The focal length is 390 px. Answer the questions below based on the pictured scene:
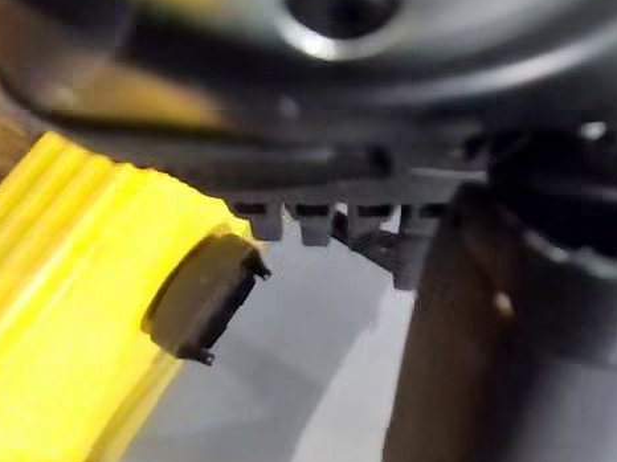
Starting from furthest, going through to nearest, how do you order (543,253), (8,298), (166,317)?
(166,317)
(8,298)
(543,253)

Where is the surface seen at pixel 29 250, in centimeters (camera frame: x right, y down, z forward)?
(-13.3, 1.1, 20.3)

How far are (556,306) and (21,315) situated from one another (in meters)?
0.230

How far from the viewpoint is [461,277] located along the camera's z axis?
53 millimetres

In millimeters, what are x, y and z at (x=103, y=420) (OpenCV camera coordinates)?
(-226, 210, 438)

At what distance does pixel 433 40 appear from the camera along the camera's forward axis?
4.5 centimetres

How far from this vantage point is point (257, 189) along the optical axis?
73mm

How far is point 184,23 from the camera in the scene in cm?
4.7

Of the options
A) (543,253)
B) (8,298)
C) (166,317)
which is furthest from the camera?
(166,317)

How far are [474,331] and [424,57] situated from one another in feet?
0.110

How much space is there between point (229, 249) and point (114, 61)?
344mm

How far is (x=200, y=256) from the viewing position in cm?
38.4

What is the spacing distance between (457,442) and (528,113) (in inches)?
1.72

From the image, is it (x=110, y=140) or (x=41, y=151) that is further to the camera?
(x=41, y=151)

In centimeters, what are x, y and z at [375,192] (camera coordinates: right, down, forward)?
(1.2, -0.7, 7.0)

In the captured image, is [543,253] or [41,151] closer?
[543,253]

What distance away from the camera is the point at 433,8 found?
0.146ft

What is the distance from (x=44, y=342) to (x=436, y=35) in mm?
252

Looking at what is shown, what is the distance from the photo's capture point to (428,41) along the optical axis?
0.148 ft

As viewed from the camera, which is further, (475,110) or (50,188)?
(50,188)

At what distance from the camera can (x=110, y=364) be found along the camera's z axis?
0.357m

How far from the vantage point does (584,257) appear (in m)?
0.039

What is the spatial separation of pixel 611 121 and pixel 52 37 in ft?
0.221
